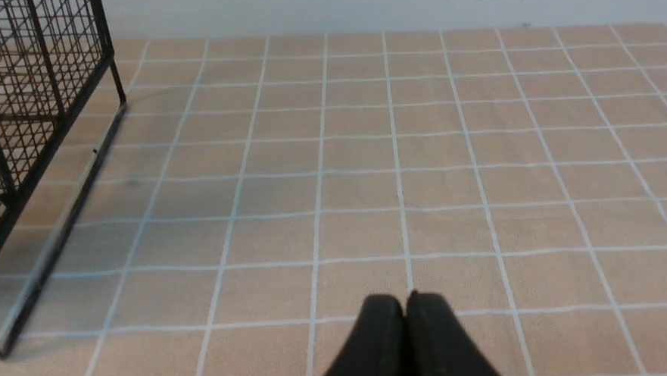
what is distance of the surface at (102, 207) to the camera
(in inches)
16 in.
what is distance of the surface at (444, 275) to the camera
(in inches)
14 in.
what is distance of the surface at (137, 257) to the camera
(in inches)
15 in.
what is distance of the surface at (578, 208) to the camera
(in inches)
15 in.
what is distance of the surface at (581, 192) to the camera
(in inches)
16 in.
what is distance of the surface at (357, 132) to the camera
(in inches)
18 in.
